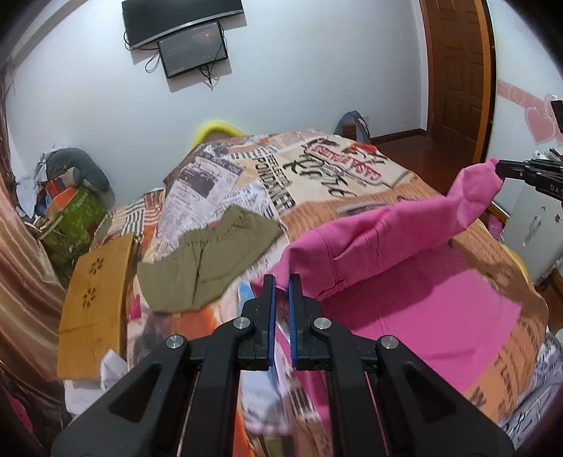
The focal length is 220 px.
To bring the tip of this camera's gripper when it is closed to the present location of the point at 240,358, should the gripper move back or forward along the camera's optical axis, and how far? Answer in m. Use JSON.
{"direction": "back", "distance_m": 0.065}

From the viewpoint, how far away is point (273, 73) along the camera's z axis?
1.20 metres

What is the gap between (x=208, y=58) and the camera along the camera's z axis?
948 mm

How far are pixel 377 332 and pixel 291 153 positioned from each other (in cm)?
59.6

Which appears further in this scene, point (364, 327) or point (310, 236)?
point (364, 327)

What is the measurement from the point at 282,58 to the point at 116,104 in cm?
116.3

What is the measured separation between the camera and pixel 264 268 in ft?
1.05

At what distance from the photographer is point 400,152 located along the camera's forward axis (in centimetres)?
166.7

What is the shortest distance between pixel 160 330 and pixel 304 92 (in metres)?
1.61

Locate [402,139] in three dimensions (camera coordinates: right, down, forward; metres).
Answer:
(1.244, -0.911, 1.867)

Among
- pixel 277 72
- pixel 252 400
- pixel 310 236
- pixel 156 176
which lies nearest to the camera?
pixel 310 236

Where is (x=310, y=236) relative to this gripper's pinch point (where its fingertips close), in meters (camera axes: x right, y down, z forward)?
(0.020, -0.028, 0.019)

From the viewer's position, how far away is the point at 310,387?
16.5 cm

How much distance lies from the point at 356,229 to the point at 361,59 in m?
1.86

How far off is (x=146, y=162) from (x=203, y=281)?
1.30 m

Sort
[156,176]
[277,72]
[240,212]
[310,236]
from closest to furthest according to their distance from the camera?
[310,236], [240,212], [277,72], [156,176]

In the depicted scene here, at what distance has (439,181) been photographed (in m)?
1.29

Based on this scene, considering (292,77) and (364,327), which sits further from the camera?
(292,77)

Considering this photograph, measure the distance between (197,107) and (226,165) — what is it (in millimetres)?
900

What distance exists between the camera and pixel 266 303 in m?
0.10

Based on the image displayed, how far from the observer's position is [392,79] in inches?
57.38

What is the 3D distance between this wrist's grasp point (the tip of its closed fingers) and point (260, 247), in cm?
28.3

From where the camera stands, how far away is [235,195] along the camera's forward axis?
592mm

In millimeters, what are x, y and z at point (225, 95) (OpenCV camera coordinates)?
(-378, -865, 1201)

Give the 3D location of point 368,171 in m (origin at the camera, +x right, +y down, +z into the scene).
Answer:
(0.226, -0.145, 0.526)

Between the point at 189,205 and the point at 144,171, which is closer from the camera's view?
the point at 189,205

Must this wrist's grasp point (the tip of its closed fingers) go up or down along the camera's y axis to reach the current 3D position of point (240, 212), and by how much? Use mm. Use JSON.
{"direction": "up", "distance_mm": 67}
